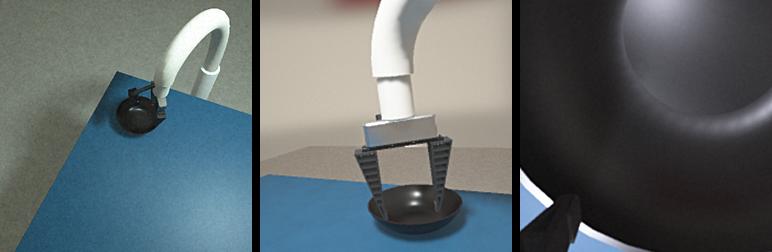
Between the bowl at (x=715, y=36) and the surface at (x=666, y=31), the distance is 22mm.
The camera sees the bowl at (x=715, y=36) at a depth of 183mm.
From the lens, the surface at (x=569, y=182) is about 173mm away.
The depth of the surface at (x=592, y=44) is 183mm.
The estimated depth of the surface at (x=734, y=153) from the camera is 195mm.
The distance of the surface at (x=605, y=151) from the surface at (x=592, y=44) is about 46mm.
Taking depth into account, the surface at (x=614, y=197) and the surface at (x=734, y=153) are 60mm apart.
